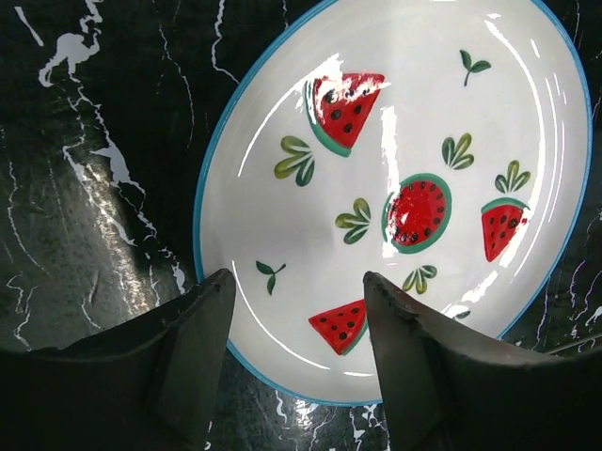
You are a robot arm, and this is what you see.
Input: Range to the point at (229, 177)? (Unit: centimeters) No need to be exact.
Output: 15 cm.
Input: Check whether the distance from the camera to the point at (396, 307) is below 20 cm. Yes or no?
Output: Yes.
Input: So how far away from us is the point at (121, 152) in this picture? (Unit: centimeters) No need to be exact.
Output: 14 cm.
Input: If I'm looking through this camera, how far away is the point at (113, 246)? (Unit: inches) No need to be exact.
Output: 6 in.
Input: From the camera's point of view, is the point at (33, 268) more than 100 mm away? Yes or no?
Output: Yes.
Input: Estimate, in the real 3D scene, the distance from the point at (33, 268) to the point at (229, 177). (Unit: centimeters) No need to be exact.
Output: 8 cm.
